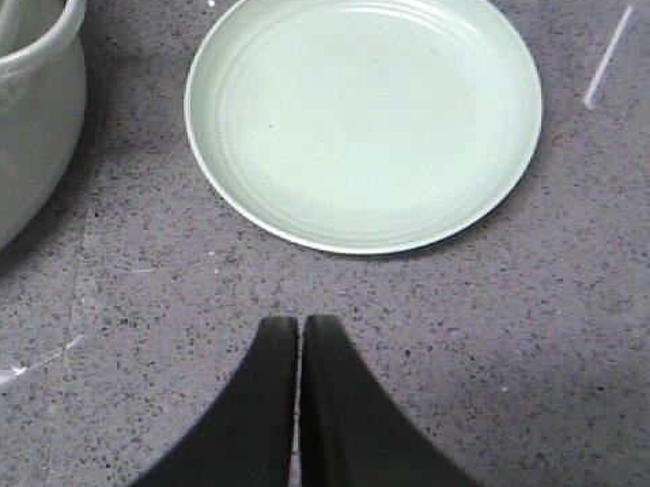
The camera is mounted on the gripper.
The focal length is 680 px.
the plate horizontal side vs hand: Right.
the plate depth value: 15.6 inches.
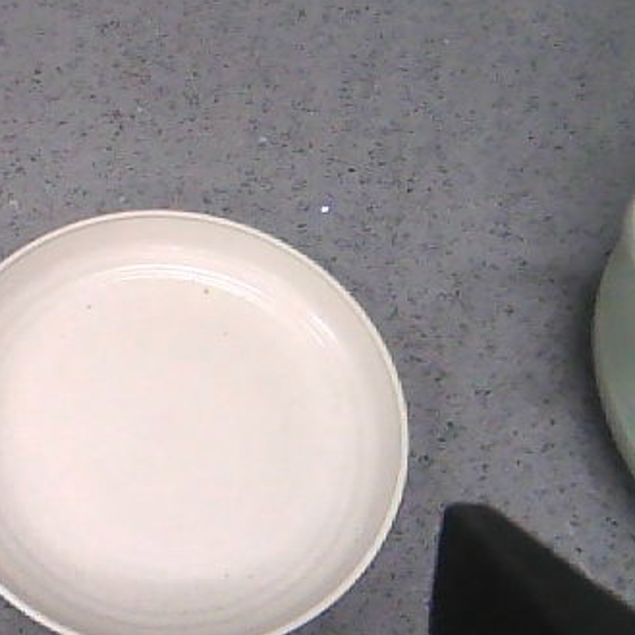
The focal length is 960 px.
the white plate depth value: 15.8 inches.
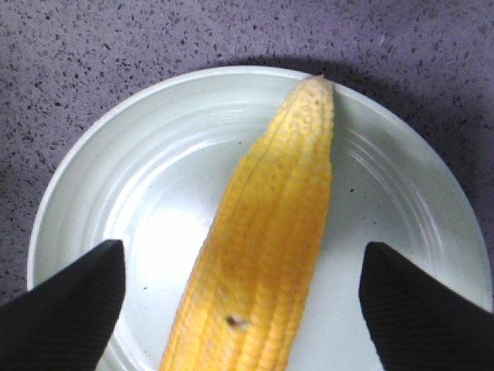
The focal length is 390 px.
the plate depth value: 7.2 inches.
